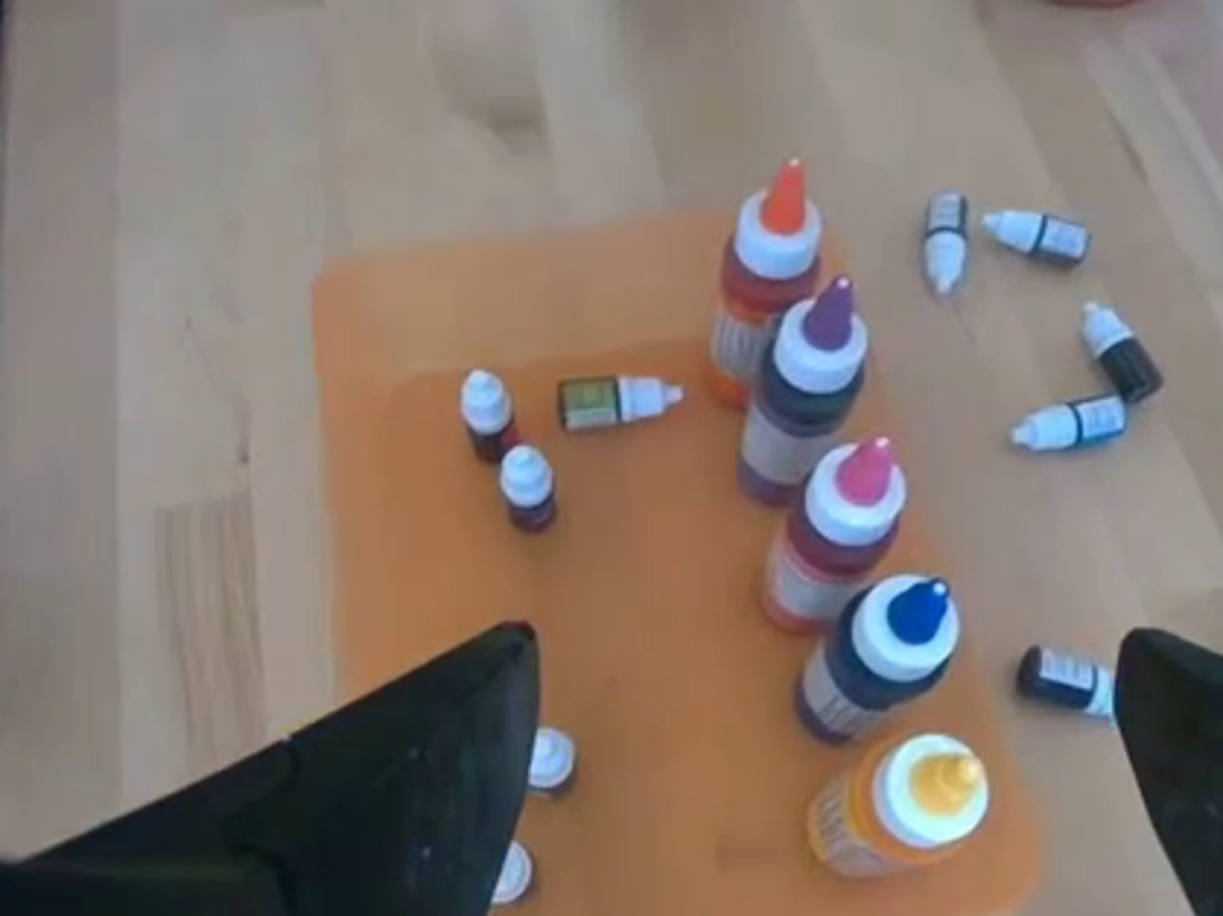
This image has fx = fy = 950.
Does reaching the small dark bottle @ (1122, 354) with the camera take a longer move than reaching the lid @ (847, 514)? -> Yes.
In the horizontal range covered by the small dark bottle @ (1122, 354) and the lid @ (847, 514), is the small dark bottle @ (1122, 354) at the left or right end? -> Right.
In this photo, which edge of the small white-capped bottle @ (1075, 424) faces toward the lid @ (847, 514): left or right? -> Left.
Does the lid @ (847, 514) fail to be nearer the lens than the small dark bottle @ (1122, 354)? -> No.
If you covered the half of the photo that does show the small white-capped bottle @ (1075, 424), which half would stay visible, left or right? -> Left.
